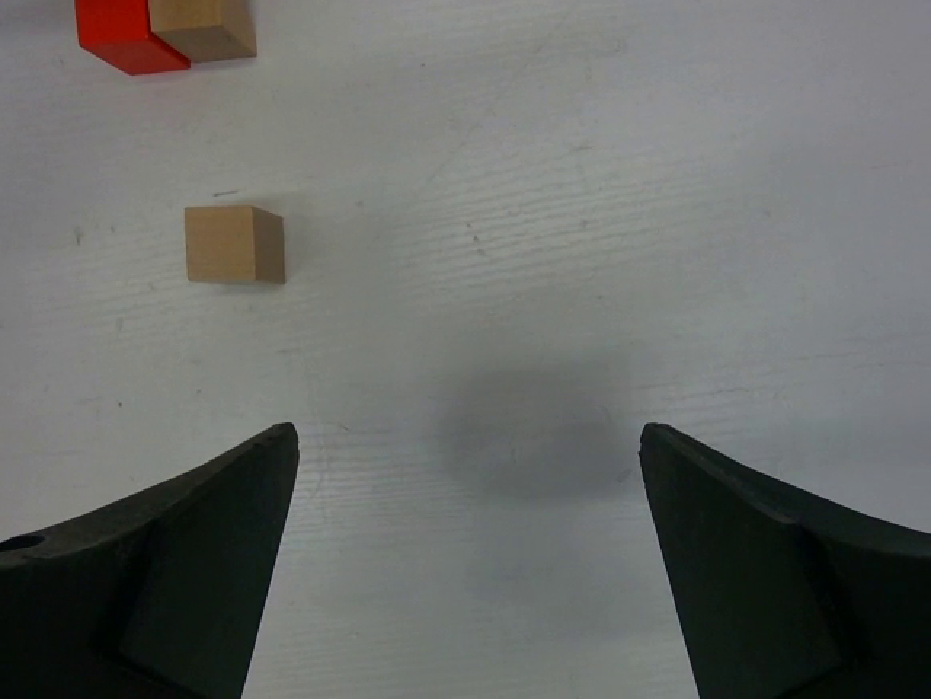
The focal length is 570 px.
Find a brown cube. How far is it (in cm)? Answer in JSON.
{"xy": [233, 243], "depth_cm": 18.8}
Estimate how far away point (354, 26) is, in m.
0.201
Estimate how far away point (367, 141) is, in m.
0.204
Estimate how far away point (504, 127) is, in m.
0.199
